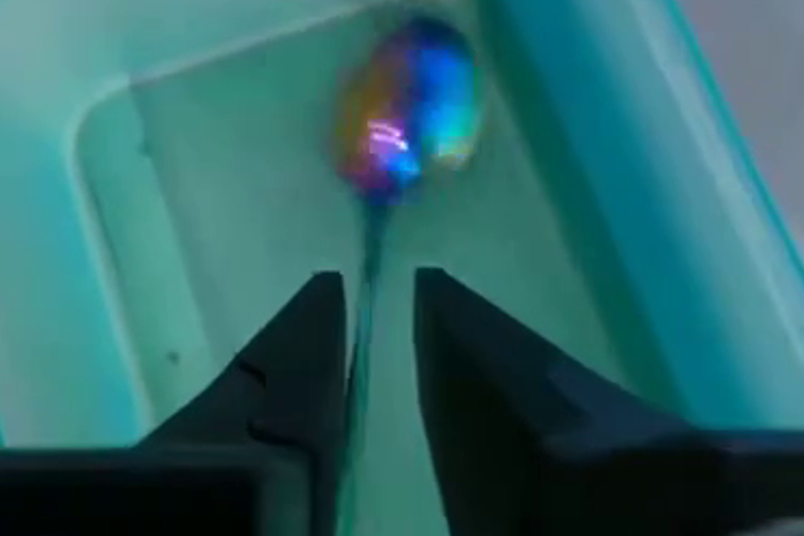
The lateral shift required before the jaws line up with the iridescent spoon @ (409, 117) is 1.2cm right.
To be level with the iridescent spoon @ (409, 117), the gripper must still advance 6.5cm.
